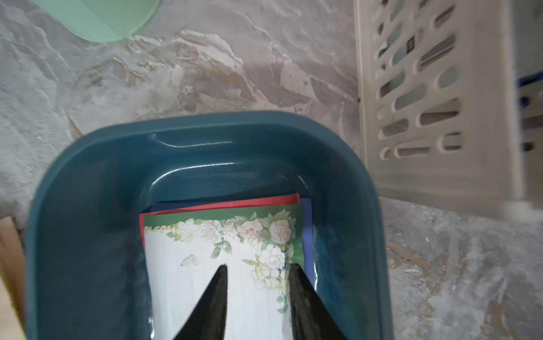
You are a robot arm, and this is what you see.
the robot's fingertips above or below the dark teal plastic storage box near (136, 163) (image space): below
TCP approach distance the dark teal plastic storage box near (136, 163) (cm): 5.0
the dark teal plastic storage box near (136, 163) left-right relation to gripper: left
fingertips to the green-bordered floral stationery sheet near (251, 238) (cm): 3.8
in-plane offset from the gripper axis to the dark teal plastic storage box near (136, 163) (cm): left: 8.2 and up: 3.4
